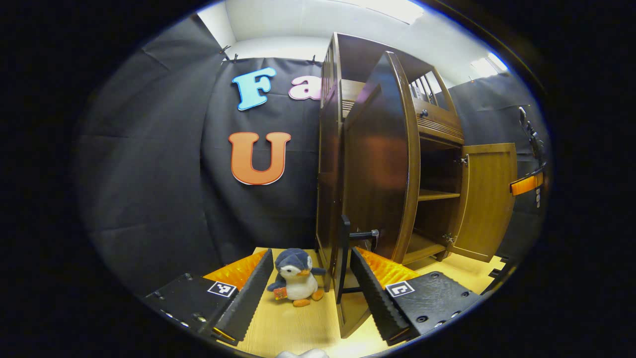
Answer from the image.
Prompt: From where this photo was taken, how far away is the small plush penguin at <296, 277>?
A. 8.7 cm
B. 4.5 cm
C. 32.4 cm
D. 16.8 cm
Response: C

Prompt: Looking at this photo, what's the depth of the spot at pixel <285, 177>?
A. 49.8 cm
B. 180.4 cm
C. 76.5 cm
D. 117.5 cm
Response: C

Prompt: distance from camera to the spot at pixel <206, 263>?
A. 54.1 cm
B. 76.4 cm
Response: A

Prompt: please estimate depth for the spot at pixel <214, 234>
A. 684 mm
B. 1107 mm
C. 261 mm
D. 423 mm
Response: A

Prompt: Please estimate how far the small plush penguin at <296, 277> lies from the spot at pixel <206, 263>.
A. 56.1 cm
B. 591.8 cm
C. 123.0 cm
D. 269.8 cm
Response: A

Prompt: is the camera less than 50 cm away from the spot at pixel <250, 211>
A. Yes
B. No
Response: B

